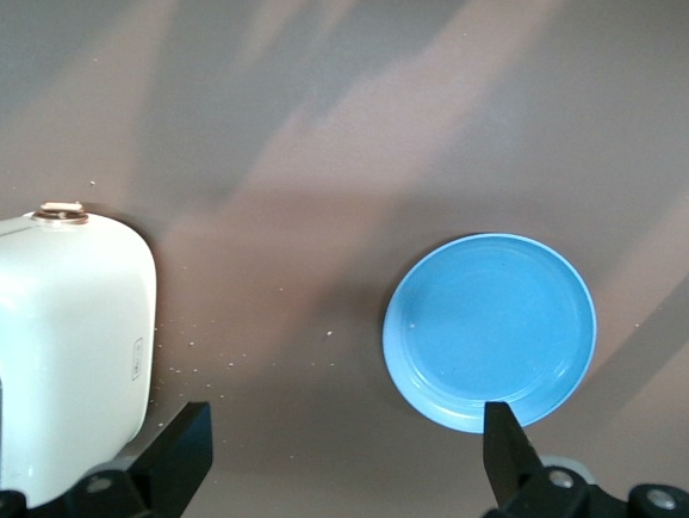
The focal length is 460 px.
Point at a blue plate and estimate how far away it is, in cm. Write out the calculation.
Location: (491, 318)
Edges: (384, 349), (595, 314)
Size in the image = sqrt((595 - 384)^2 + (349 - 314)^2) = 214 px
Actual size ≈ 19.9 cm
Distance = focal length * actual size / size in the image = 460 * 19.9 / 214 = 42.8 cm
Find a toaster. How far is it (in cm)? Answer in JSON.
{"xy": [73, 270], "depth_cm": 32.0}
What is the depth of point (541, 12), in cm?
40.0
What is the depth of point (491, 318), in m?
0.45
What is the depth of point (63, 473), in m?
0.32
